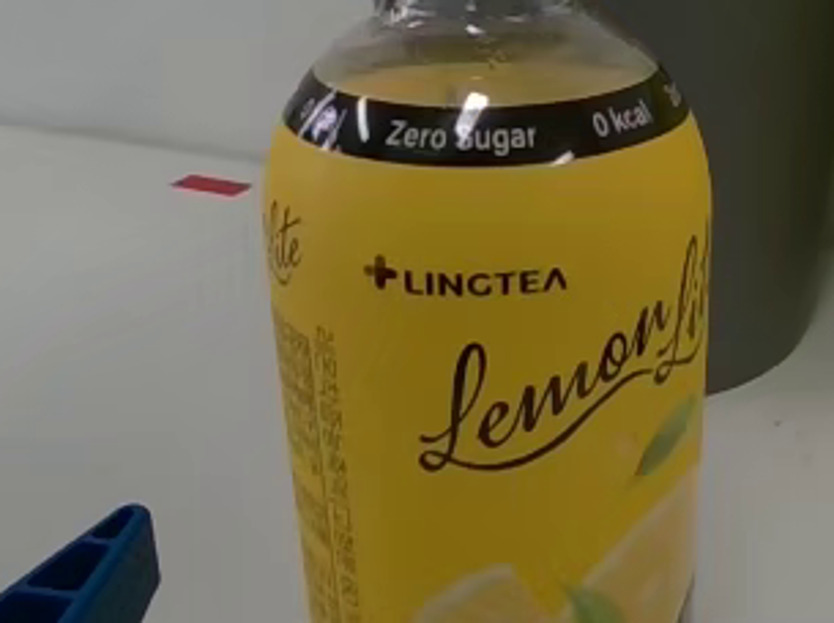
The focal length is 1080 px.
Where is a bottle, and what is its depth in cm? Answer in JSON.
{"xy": [488, 263], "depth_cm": 12.3}
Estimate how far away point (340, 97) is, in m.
0.129
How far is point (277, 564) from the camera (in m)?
0.303
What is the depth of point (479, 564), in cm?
13.8
